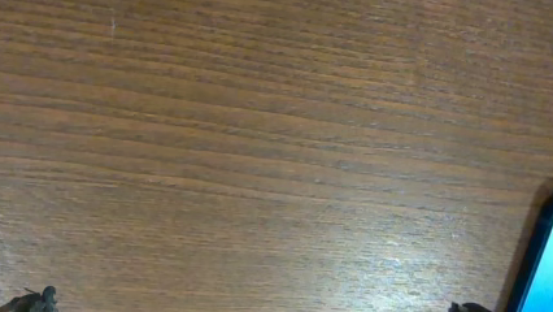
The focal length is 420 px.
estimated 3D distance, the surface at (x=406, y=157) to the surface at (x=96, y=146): 128 millimetres
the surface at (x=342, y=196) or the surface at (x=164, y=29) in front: The surface at (x=164, y=29)
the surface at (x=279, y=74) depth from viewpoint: 166 millimetres
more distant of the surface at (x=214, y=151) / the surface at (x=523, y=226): The surface at (x=523, y=226)
